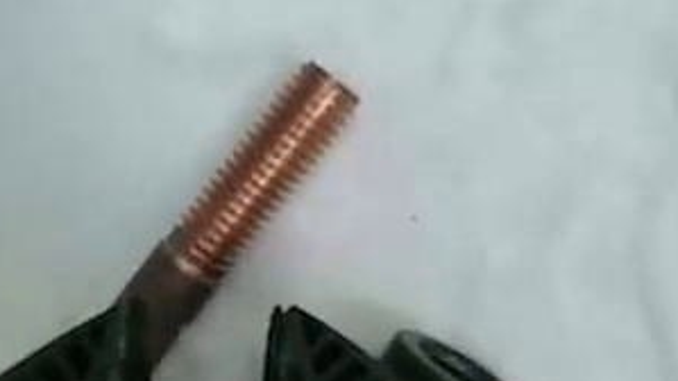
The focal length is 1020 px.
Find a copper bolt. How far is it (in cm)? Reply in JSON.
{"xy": [280, 150], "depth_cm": 11.8}
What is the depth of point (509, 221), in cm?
11.4
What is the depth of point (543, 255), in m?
0.112
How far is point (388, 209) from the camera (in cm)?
11.9
